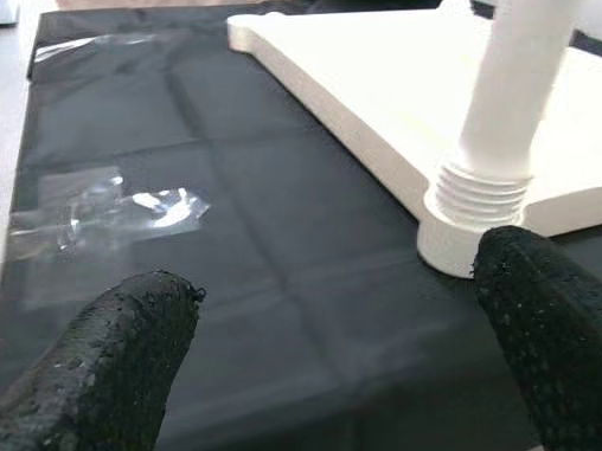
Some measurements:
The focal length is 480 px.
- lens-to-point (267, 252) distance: 29.4 cm
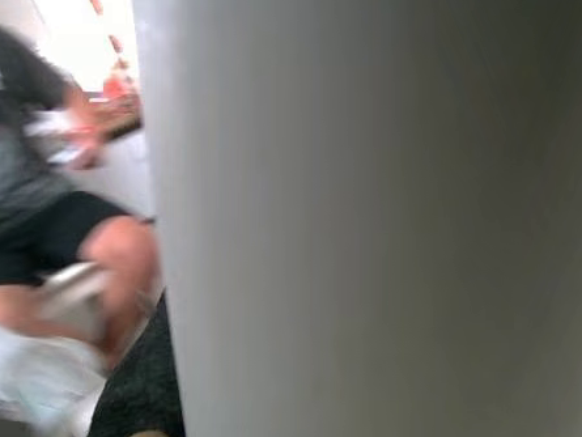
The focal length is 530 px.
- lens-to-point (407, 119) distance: 4.5 cm
